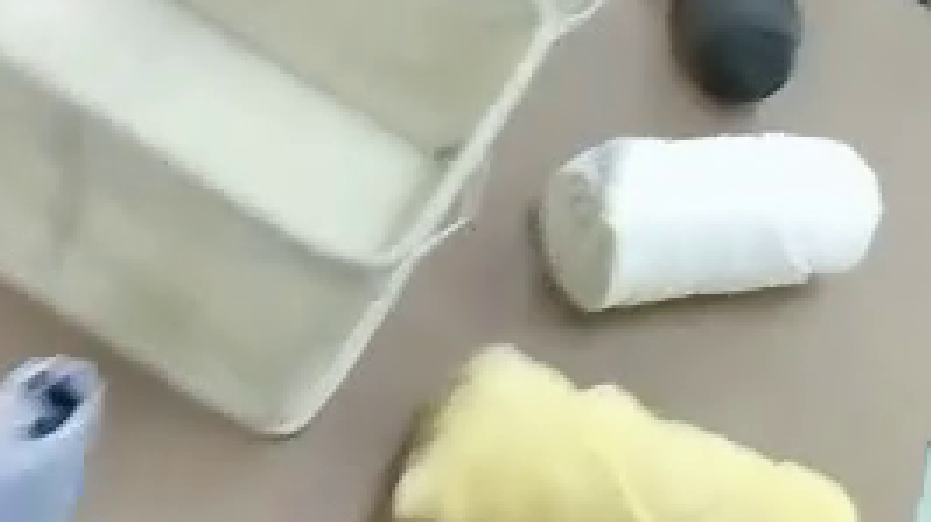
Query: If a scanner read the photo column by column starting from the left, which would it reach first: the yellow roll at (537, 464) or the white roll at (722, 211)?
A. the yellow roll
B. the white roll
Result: A
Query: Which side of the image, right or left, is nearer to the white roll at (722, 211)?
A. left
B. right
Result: B
